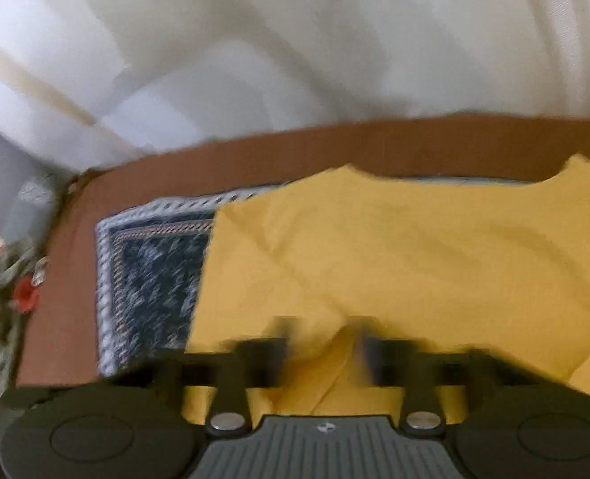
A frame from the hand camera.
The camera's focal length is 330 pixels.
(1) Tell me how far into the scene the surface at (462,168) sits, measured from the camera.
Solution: approx. 19.8 centimetres
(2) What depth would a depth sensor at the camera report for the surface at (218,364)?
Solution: approx. 8.4 centimetres
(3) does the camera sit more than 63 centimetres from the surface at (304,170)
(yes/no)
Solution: no
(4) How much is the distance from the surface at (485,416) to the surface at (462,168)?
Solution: approx. 18.6 centimetres
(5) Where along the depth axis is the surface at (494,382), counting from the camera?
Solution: approx. 6.3 centimetres
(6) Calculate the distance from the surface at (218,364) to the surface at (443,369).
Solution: approx. 6.1 centimetres
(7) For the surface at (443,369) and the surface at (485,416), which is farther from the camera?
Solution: the surface at (443,369)
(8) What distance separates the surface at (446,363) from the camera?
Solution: approx. 7.8 centimetres
